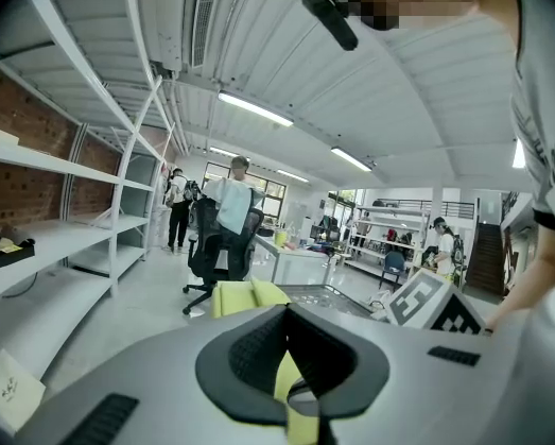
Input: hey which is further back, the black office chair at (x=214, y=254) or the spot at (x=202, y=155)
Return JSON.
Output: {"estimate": "spot at (x=202, y=155)"}
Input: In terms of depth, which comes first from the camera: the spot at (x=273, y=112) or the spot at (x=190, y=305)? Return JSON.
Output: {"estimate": "spot at (x=190, y=305)"}
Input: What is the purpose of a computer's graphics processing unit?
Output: It performs many calculations in parallel, chiefly to render images and video.
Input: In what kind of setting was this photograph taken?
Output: It was taken indoors, in a bright workshop or office space with a white ceiling and strip lights.
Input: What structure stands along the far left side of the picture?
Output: White shelving
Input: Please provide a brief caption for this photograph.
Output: Gripper view of a busy workshop
